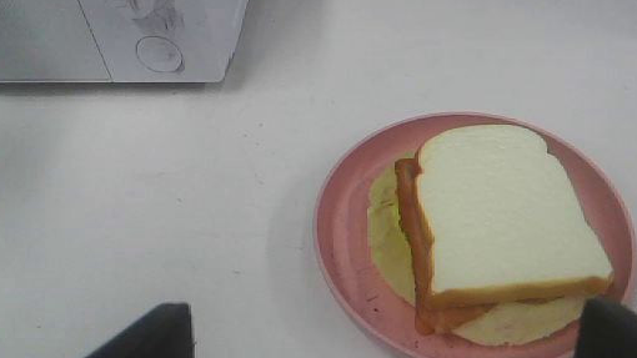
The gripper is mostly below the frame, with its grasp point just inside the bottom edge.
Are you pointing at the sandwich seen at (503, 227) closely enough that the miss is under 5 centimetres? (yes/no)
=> no
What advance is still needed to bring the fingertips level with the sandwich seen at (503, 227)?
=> 24.1 centimetres
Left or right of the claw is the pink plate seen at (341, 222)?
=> left
